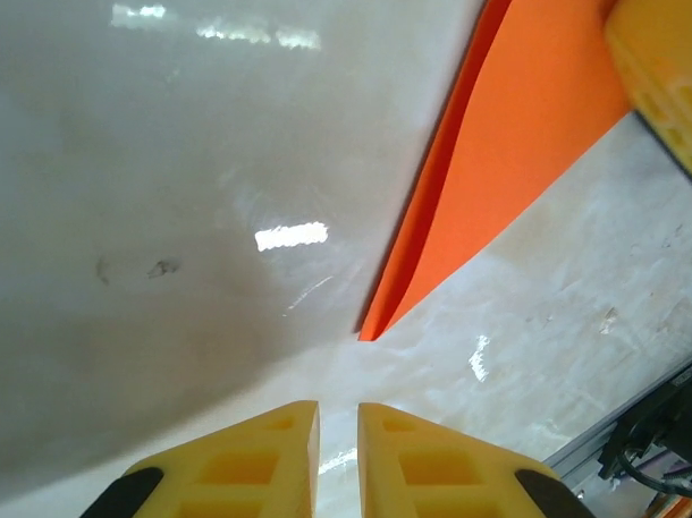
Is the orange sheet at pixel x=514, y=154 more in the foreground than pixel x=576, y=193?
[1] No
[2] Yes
2
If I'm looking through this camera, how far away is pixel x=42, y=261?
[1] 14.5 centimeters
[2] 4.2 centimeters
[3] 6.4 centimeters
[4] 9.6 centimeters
3
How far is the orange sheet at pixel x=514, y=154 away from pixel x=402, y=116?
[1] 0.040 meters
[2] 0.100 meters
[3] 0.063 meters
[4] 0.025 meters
1
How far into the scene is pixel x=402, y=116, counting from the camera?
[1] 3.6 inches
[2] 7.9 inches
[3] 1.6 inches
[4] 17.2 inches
1
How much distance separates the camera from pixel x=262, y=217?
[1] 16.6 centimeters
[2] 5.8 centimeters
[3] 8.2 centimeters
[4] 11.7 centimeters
3
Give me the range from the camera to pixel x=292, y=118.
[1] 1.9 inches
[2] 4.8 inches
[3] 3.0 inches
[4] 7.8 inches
3
